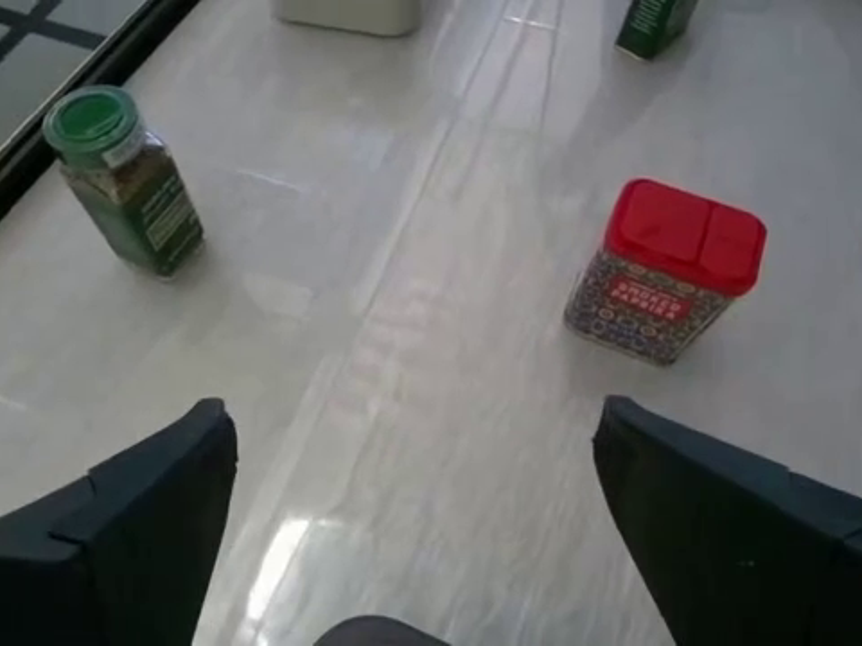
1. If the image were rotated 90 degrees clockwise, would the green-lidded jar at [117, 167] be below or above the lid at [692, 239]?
above
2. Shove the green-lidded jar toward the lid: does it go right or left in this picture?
right
